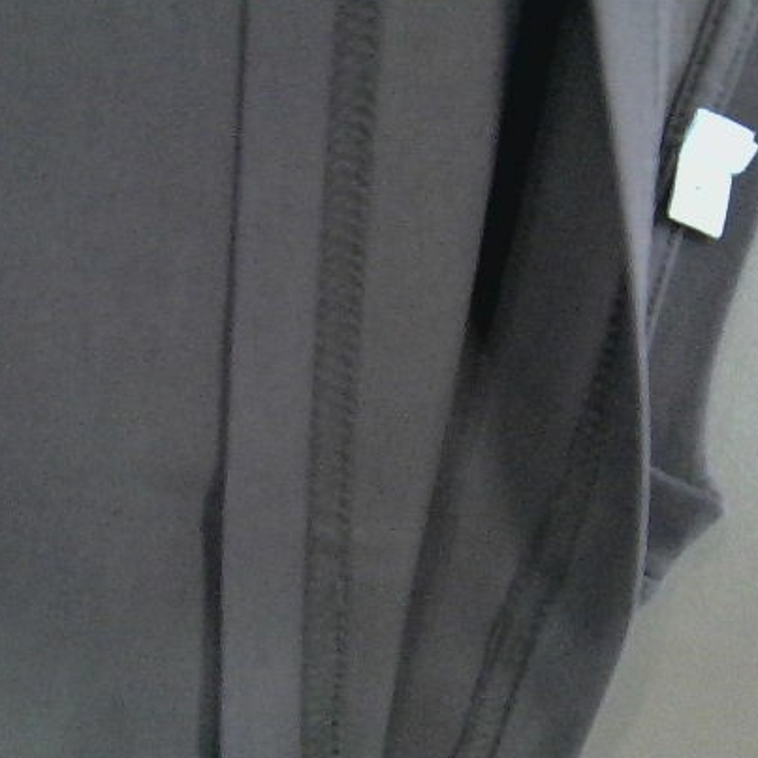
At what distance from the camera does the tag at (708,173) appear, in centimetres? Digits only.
14.8
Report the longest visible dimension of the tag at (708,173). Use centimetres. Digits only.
2.0
